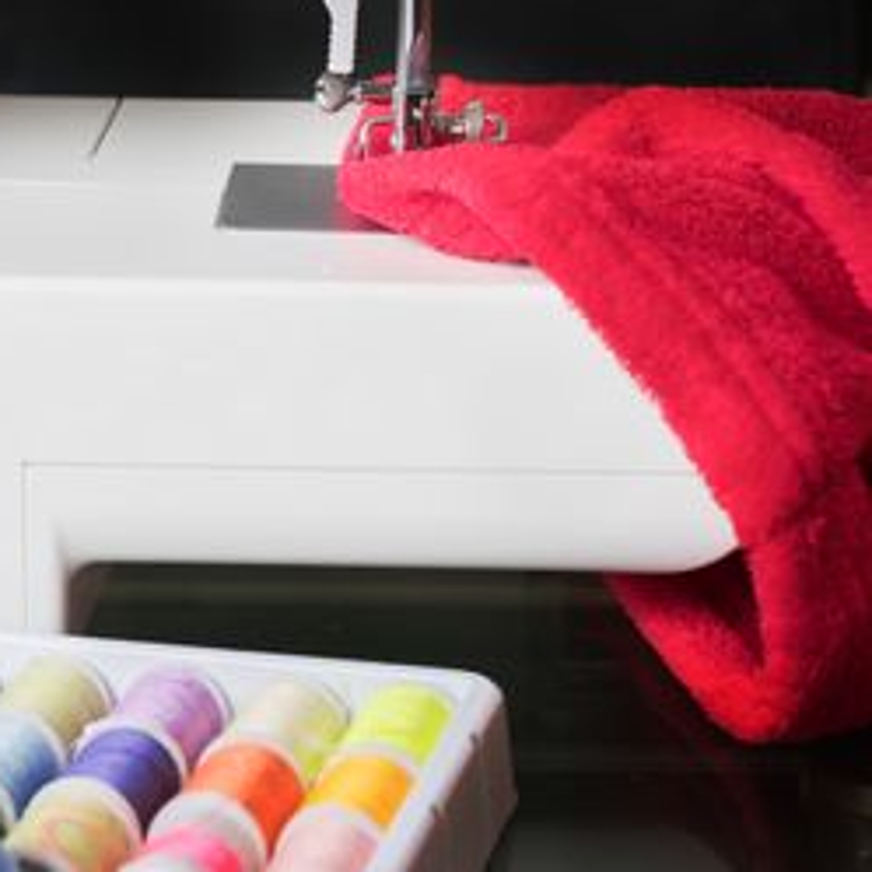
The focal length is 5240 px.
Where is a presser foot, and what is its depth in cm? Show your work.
Position in the image: (421, 124)
Opposite edges: (362, 120), (506, 124)
Size in pixels = √((506 - 362)² + (124 - 120)²) = 144 px
Physical size ≈ 3.0 cm
Depth = focal length · physical size / size in pixels = 5240 · 3.0 / 144 = 109.2 cm
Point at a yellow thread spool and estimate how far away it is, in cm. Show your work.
Position in the image: (400, 723)
Opposite edges: (344, 737), (450, 716)
Size in pixels = √((450 - 344)² + (737 - 716)²) = 108 px
Physical size ≈ 1.9 cm
Depth = focal length · physical size / size in pixels = 5240 · 1.9 / 108 = 92.2 cm
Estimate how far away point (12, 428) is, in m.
1.024
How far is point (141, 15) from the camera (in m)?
1.365
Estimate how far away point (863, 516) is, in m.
0.988
